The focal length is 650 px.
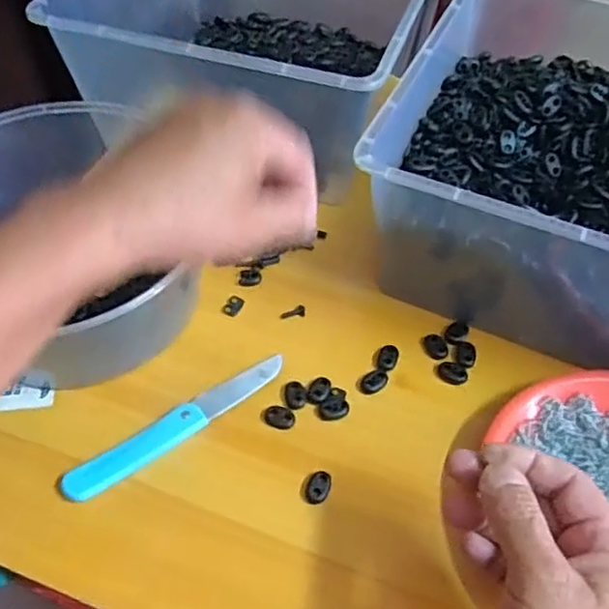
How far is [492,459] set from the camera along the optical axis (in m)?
0.320

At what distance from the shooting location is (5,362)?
0.282 meters

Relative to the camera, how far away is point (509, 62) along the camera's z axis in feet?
1.909

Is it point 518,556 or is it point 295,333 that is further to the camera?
point 295,333

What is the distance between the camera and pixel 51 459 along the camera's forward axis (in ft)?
1.401

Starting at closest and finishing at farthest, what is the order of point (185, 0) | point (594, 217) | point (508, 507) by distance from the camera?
point (508, 507) → point (594, 217) → point (185, 0)

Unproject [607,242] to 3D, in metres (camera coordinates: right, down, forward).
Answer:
(0.176, -0.036, 0.375)

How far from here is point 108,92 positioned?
60.4 centimetres

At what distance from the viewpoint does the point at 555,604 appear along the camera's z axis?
260mm

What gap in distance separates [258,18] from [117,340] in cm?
45.9

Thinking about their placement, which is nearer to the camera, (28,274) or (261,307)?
(28,274)

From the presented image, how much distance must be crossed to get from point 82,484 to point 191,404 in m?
0.086

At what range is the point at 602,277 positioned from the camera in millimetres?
426

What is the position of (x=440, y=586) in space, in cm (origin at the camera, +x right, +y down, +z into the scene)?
(7.9, 16.4, 37.6)

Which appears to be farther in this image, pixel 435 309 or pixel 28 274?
pixel 435 309

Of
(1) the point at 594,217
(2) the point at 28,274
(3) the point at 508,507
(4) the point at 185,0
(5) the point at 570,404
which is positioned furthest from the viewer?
(4) the point at 185,0

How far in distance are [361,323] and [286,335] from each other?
0.196 ft

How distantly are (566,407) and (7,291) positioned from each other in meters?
0.360

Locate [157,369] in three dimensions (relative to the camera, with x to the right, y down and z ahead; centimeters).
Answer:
(-10.9, 4.8, 47.7)

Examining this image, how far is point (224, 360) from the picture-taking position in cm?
48.6

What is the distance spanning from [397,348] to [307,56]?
367mm

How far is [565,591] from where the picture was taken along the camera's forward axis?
26.3 cm

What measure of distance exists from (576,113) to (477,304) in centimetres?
18.2
